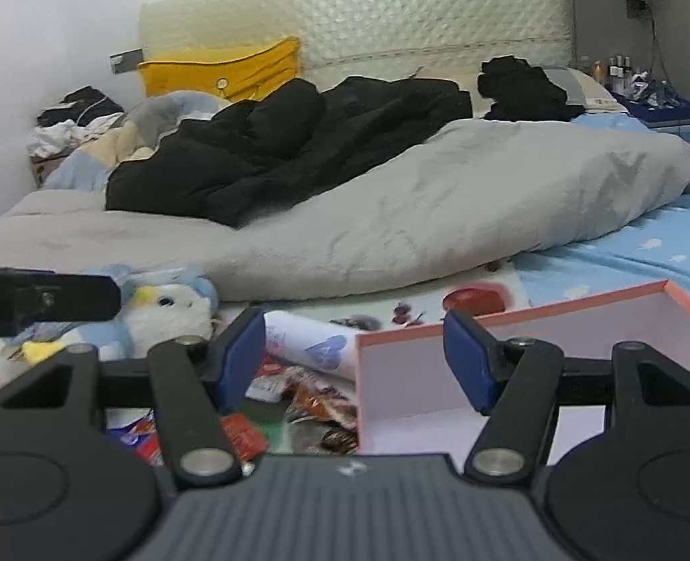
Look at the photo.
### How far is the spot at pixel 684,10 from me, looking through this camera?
140.2 centimeters.

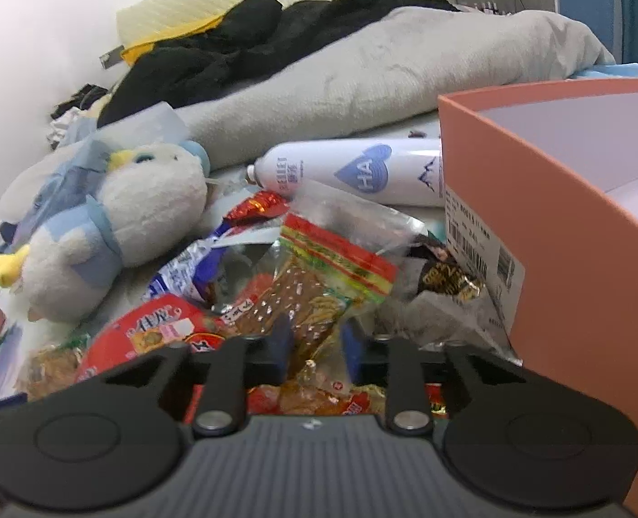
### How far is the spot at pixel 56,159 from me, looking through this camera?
51.0 centimeters.

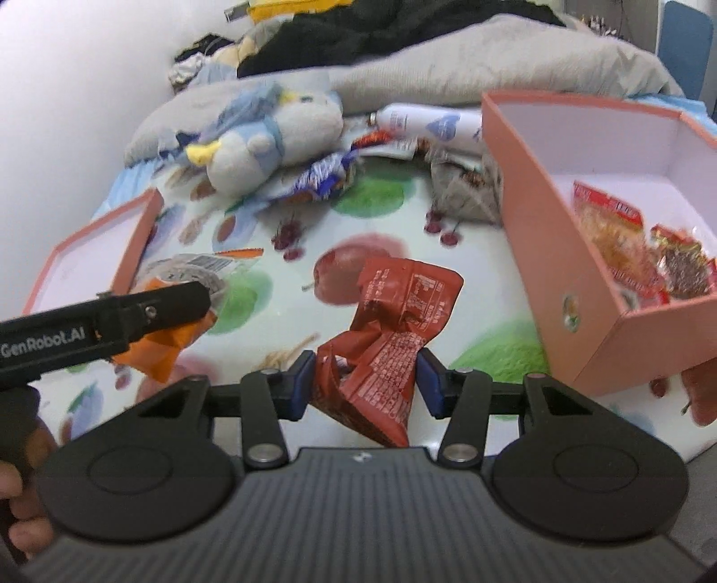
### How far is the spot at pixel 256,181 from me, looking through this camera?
44.7 centimeters.

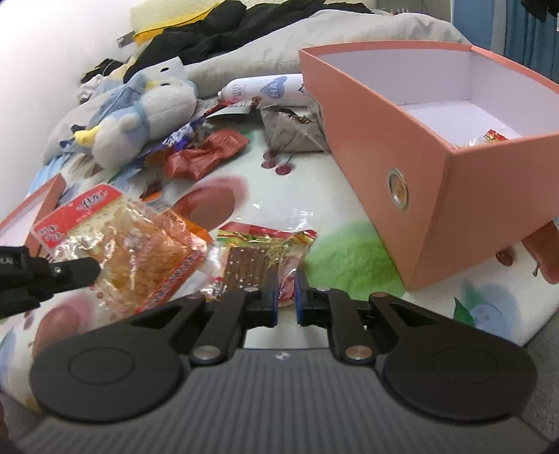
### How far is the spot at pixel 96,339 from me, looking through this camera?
5.1 centimeters.

